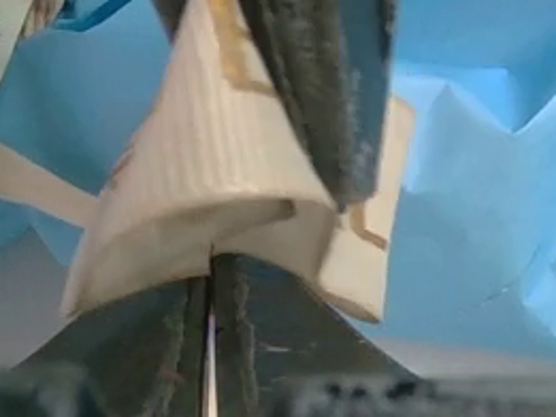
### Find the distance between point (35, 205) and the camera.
Looks like 182 mm.

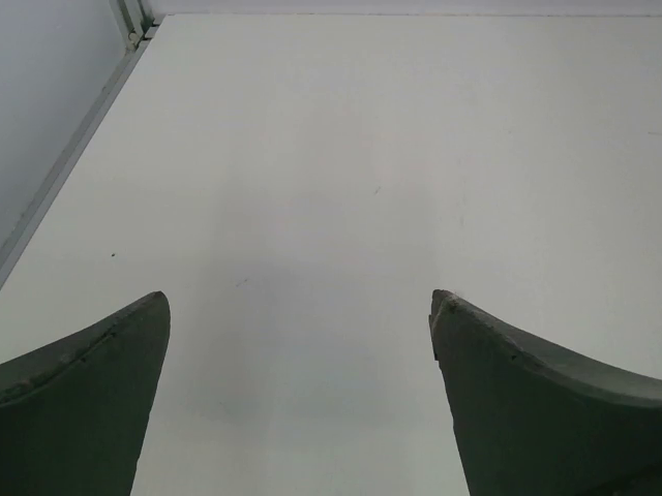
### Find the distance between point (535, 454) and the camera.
Looks like 86 mm.

